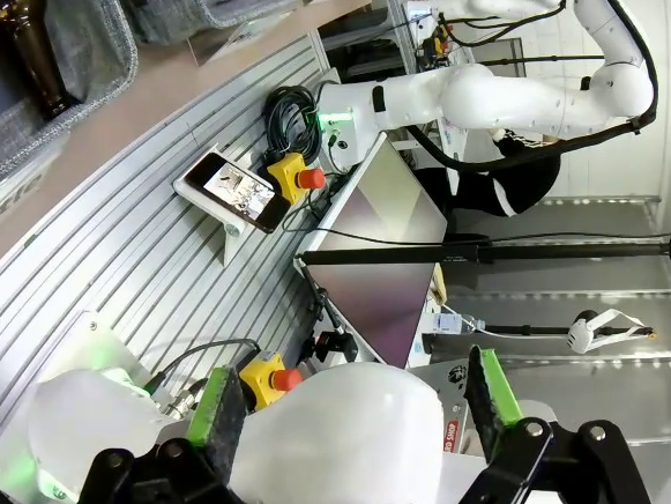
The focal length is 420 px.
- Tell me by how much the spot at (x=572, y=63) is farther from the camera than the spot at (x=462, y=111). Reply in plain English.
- From the viewpoint, the spot at (x=572, y=63) is farther than the spot at (x=462, y=111) by approximately 70.9 in.
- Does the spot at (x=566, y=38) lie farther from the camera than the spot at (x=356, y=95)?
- Yes.
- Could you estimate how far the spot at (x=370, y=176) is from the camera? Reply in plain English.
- The camera sees the spot at (x=370, y=176) at a depth of 40.0 in.
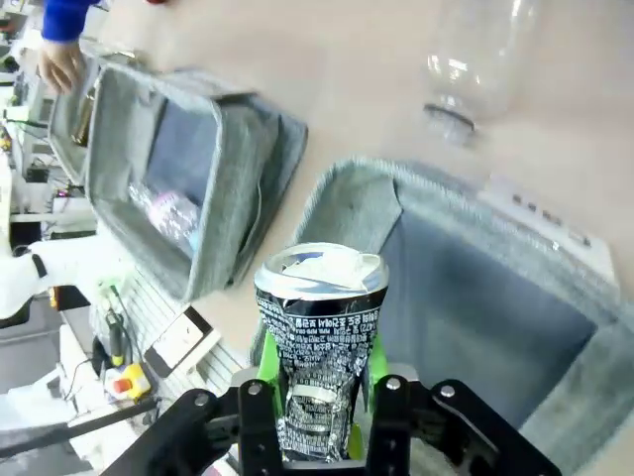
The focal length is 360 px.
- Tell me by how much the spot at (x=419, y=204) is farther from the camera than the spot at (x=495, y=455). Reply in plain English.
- From the viewpoint, the spot at (x=419, y=204) is farther than the spot at (x=495, y=455) by approximately 8.5 in.
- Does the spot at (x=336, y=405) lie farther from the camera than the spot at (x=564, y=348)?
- No.
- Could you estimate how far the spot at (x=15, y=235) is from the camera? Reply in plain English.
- The camera sees the spot at (x=15, y=235) at a depth of 70.3 in.
